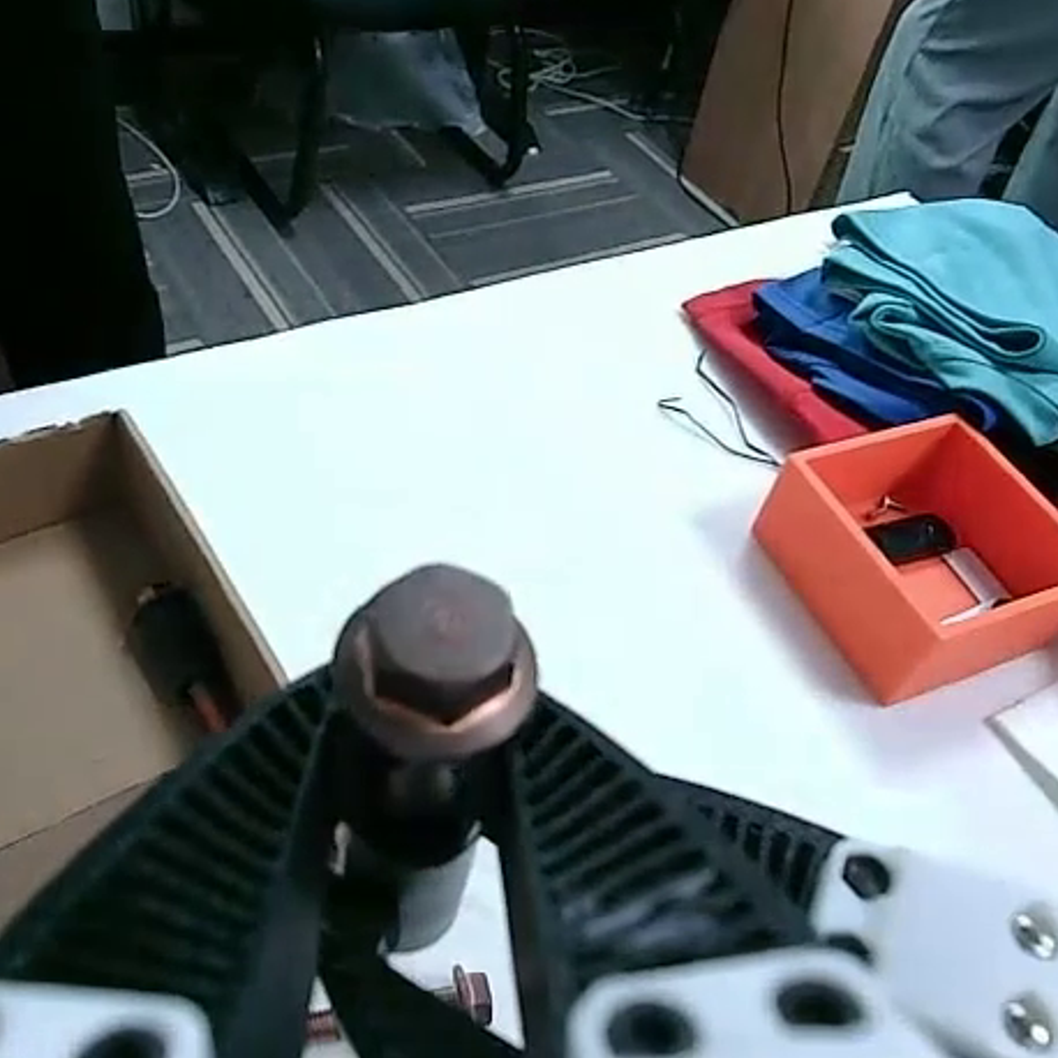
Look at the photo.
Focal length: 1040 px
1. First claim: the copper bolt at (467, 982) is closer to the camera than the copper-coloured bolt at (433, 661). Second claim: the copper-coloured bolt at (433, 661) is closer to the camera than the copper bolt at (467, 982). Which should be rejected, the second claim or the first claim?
the first claim
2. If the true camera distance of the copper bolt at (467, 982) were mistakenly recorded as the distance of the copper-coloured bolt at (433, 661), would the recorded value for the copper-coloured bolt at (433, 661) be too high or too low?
too high
